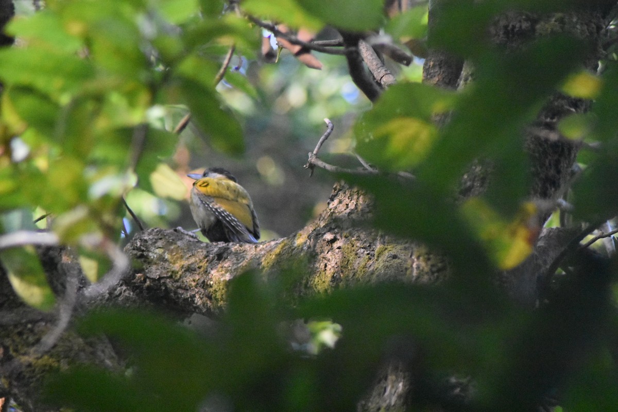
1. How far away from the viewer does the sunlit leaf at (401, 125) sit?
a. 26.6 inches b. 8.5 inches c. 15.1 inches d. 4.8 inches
a
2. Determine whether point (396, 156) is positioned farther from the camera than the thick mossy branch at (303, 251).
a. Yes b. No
b
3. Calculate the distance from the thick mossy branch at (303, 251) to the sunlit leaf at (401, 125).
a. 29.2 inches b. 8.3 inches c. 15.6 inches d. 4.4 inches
a
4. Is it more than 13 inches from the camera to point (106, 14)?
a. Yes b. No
a
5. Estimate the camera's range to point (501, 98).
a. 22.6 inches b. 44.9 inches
a
